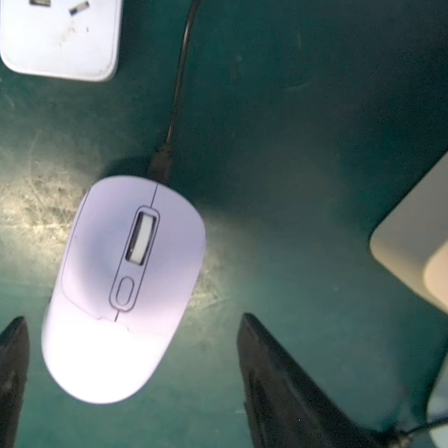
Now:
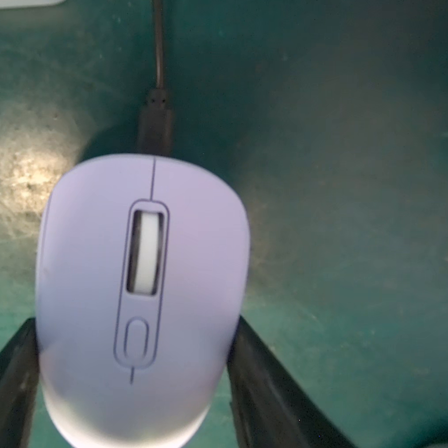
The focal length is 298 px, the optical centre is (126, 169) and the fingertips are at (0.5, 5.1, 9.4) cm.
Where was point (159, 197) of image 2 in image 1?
[156, 207]
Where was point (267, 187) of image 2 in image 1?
[217, 216]
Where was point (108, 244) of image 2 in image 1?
[119, 227]
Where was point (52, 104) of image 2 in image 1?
[87, 139]
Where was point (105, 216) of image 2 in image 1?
[119, 211]
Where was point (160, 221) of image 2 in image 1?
[153, 221]
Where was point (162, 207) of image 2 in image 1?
[156, 213]
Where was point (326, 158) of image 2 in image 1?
[256, 203]
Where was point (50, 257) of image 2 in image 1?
[80, 228]
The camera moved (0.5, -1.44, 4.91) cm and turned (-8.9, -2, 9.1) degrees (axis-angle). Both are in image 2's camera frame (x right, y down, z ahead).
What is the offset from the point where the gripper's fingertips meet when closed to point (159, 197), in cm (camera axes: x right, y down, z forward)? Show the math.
Match in image 1: (156, 207)
Lens distortion: small
Without the rotation = (156, 207) rotated by (8.9, 2, -9.1) degrees = (168, 155)
Parallax in y = 155 - 197 = -42 px
Pixels from centre = 155 - 169 = -14 px
Depth = (focal length * move down - pixels from centre * move ahead) / parallax = (298 * (-1.44) - (-14) * 4.91) / (-42) = (-429.12 - (-68.74)) / (-42) = -360.38 / (-42) = 8.6 cm
Right of the camera = (x - centre x) * depth / focal length = (159 - 126) * 8.6 / 298 = 1.0 cm
Down from the camera = (y - centre y) * depth / focal length = (197 - 169) * 8.6 / 298 = 0.8 cm
From the fingertips = (right, down, depth) - fingertips = (1.0, 0.8, 8.6) - (0.5, 5.1, 9.4) = (0.5, -4.3, -0.8) cm
Between the fingers? no
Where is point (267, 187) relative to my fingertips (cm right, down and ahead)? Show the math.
Match in image 1: (217, 216)
Lens distortion: small
Without the rotation = (217, 216) rotated by (8.9, 2, -9.1) degrees = (230, 154)
Parallax in x = 230 - 267 = -37 px
Pixels from centre = 230 - 126 = 104 px
Depth = (focal length * move right - pixels from centre * move ahead) / parallax = (298 * 0.5 - 104 * 4.91) / (-37) = (149 - 510.64) / (-37) = -361.64 / (-37) = 9.8 cm
Right of the camera = (x - centre x) * depth / focal length = (267 - 126) * 9.8 / 298 = 4.6 cm
Down from the camera = (y - centre y) * depth / focal length = (187 - 169) * 9.8 / 298 = 0.6 cm
From the fingertips = (right, down, depth) - fingertips = (4.6, 0.6, 9.8) - (0.5, 5.1, 9.4) = (4.1, -4.5, 0.4) cm
Between the fingers? no
